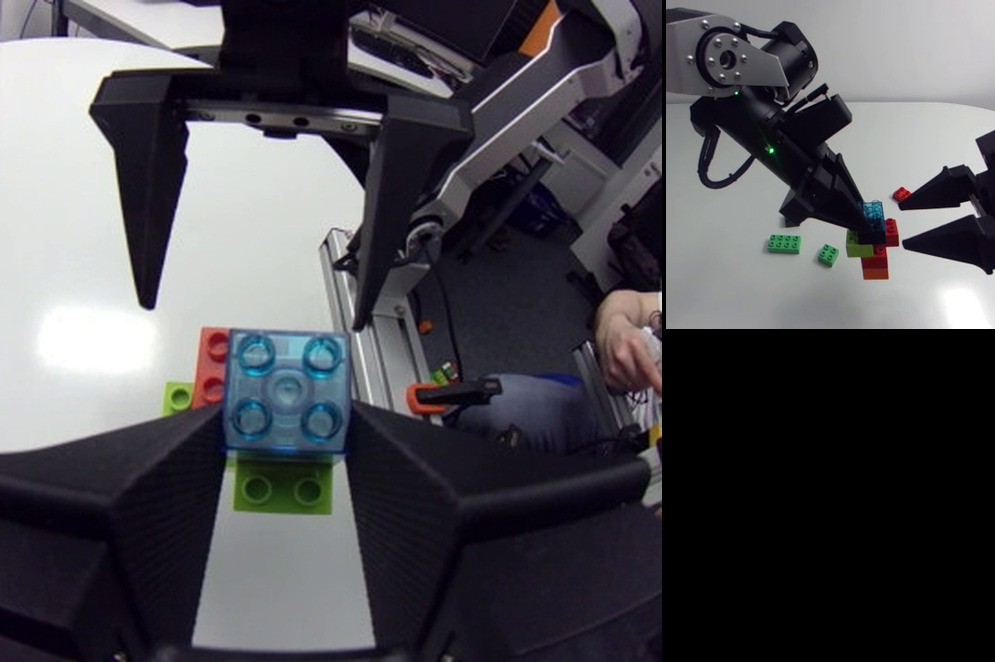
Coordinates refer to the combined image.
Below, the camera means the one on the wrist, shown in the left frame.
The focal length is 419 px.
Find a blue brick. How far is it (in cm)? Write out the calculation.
Location: (285, 390)
Opposite edges: (225, 391), (350, 395)
Apparent size = √((350 − 225)² + (395 − 391)²) = 125 px
Actual size ≈ 3.0 cm
Distance = focal length × actual size ÷ apparent size = 419 × 3.0 ÷ 125 = 10.1 cm
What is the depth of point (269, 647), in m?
0.229
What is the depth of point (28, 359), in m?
0.301
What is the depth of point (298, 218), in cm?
52.7
